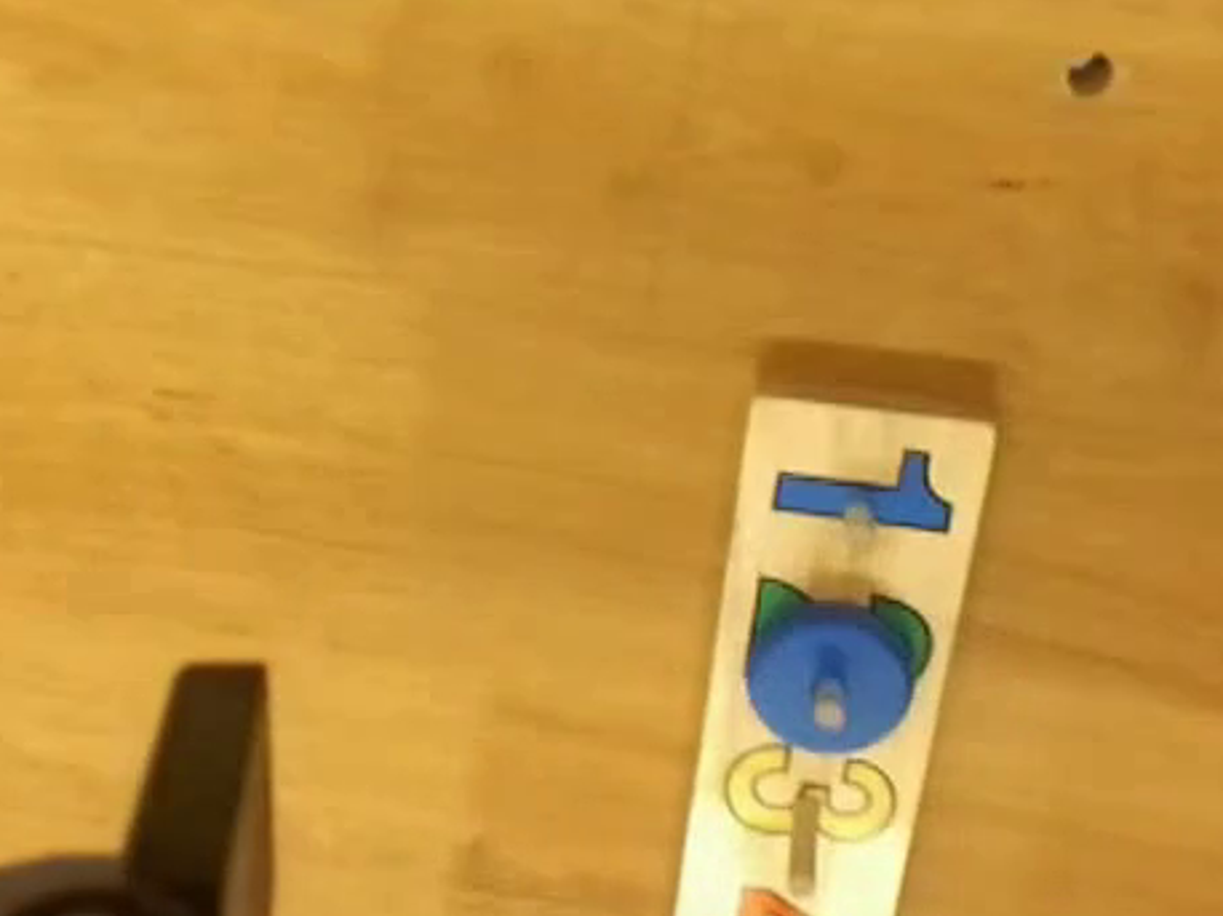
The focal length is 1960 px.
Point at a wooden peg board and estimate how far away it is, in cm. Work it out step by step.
Location: (837, 458)
Endpoints: (702, 738), (926, 777)
Apparent size = √((926 - 702)² + (777 - 738)²) = 227 px
Real size ≈ 5.4 cm
Depth = focal length · real size / apparent size = 1960 · 5.4 / 227 = 46.6 cm
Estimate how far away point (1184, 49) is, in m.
0.390
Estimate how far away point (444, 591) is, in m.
0.483
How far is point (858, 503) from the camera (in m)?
0.437
